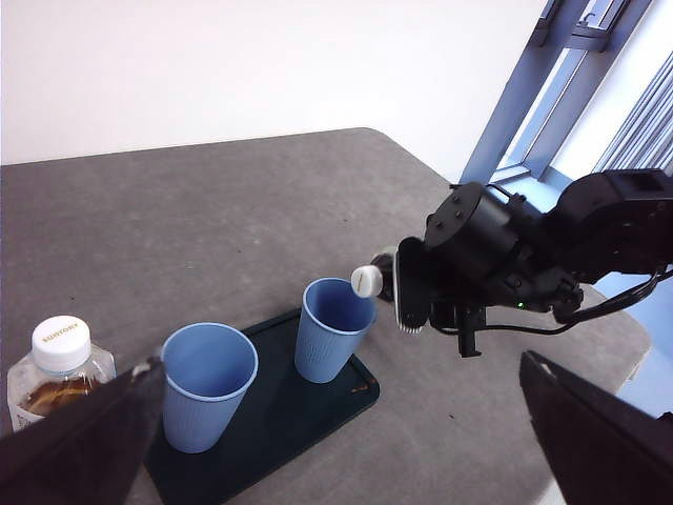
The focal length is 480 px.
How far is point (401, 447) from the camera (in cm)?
54.6
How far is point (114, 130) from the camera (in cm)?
78.6
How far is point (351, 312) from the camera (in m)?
0.565
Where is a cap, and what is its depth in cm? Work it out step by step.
Pixel: (367, 280)
Opposite edges: (366, 265), (366, 297)
Apparent span = 297 - 265 = 32 px
Actual span: about 3.0 cm
Distance = focal length * actual span / apparent span = 480 * 3.0 / 32 = 45.0 cm
